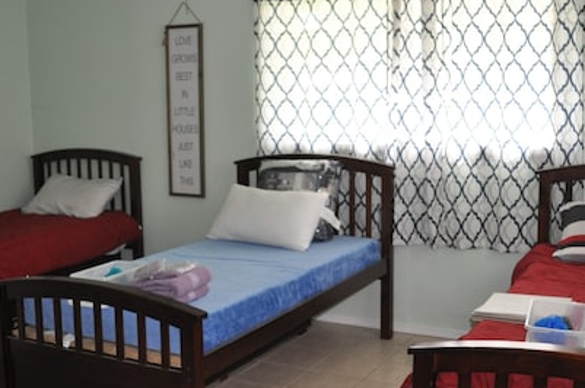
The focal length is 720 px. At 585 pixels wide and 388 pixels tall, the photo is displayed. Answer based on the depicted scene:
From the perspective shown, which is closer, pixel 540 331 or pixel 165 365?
pixel 540 331

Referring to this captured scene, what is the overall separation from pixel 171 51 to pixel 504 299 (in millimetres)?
3089

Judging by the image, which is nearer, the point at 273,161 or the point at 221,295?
the point at 221,295

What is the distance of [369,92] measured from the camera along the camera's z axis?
437 cm

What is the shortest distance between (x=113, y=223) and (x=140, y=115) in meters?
0.83

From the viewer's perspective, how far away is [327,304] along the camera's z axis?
3.68 m

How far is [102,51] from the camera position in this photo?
5365 mm

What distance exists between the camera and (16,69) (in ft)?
18.5

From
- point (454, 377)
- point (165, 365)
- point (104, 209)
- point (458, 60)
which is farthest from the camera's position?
point (104, 209)

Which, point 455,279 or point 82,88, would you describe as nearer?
point 455,279

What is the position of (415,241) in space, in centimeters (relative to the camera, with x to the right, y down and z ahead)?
(73, 28, 434)

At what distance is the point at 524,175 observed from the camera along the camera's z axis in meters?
4.02

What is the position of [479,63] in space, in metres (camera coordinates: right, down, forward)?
(1.05, -0.74, 4.07)

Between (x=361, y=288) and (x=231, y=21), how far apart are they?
6.57 feet

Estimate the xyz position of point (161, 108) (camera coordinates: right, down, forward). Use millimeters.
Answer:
(-941, -612, 5153)

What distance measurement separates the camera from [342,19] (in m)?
4.39

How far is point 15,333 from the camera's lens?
3097mm

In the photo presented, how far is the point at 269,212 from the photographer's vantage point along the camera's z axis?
13.3 feet

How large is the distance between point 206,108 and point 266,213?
1236 mm

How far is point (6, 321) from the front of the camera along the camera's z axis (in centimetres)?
308

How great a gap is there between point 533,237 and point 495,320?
61.1 inches

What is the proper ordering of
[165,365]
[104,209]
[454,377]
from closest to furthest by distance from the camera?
[454,377] → [165,365] → [104,209]

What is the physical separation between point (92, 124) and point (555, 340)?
13.5 ft
